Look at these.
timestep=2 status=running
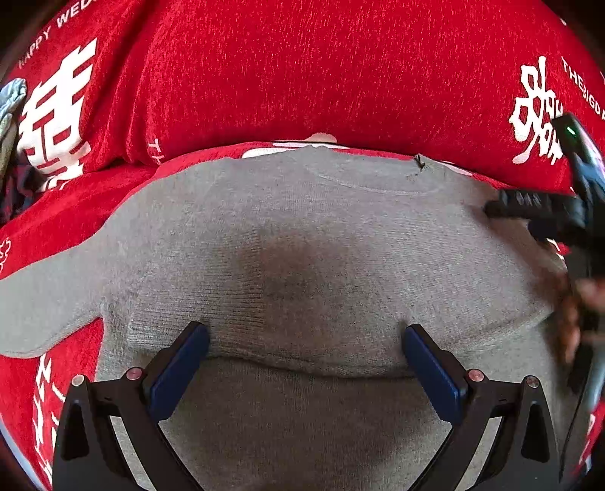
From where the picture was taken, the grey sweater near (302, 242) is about 0.149m away.
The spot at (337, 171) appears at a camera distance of 0.210m.
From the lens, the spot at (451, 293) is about 0.127m away.
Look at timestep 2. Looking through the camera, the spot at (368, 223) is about 0.164m away.
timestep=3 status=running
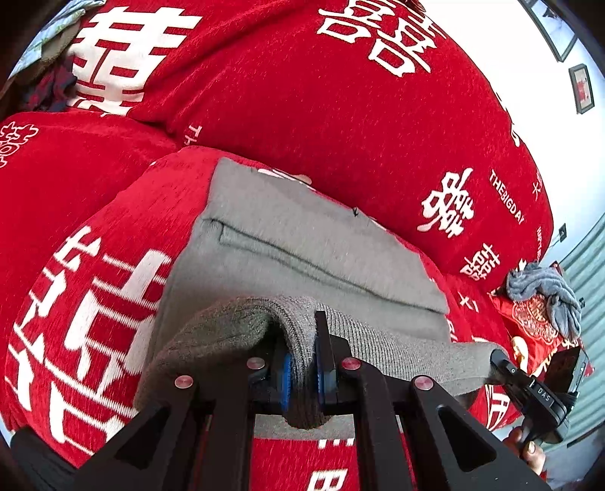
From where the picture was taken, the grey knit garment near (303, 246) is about 0.252m away.
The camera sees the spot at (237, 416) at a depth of 0.053m.
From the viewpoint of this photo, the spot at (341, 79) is 0.319m away.
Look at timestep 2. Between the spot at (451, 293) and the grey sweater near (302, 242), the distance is 0.103m.
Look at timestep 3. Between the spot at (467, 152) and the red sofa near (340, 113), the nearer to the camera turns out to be the red sofa near (340, 113).
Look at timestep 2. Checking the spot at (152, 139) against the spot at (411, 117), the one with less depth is the spot at (411, 117).
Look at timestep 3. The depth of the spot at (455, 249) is 0.576m.
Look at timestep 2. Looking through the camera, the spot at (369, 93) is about 0.196m away.
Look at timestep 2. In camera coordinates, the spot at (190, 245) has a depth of 0.142m.
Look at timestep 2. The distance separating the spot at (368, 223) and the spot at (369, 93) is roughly 0.154m.
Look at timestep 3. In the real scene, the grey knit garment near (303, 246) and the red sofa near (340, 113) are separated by 0.269m, point to point.
